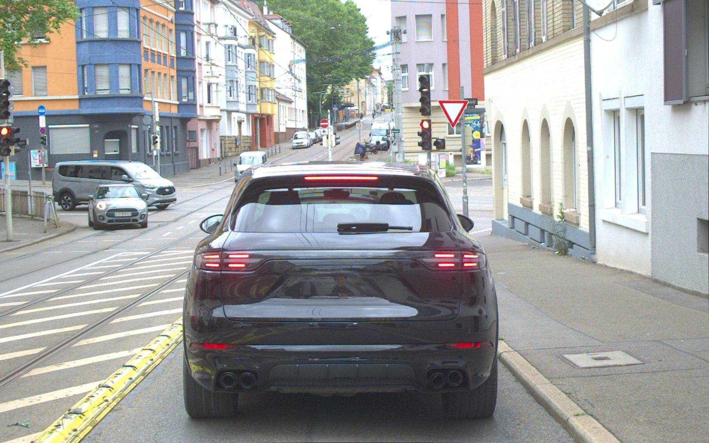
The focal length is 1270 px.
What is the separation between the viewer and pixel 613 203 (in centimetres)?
2010

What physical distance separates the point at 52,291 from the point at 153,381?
9416mm

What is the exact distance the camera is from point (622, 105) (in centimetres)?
1932

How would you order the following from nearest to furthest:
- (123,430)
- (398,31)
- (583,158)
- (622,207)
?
(123,430) < (622,207) < (583,158) < (398,31)

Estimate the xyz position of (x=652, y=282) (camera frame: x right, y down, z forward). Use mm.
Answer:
(3999, 862, 16862)

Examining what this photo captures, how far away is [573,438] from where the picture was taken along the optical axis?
25.2ft

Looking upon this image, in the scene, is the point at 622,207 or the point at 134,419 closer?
the point at 134,419

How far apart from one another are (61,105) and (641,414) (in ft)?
232

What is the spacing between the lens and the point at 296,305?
7.31 meters

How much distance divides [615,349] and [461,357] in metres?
4.03

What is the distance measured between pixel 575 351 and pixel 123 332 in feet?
16.2

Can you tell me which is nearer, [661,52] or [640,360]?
[640,360]

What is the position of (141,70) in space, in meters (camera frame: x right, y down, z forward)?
(-12.51, -8.66, 75.14)

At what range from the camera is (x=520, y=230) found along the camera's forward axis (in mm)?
30989

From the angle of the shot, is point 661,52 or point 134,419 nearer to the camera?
point 134,419

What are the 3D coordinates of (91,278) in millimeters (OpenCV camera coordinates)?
(-4479, 1050, 21769)

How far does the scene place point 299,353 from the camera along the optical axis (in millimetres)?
7269

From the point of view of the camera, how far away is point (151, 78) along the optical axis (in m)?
76.5

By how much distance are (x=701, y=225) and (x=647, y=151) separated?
388 cm

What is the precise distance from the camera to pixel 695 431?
24.0ft

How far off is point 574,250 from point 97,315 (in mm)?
10866

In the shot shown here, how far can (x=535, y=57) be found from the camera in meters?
27.8

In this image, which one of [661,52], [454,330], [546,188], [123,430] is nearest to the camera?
[454,330]
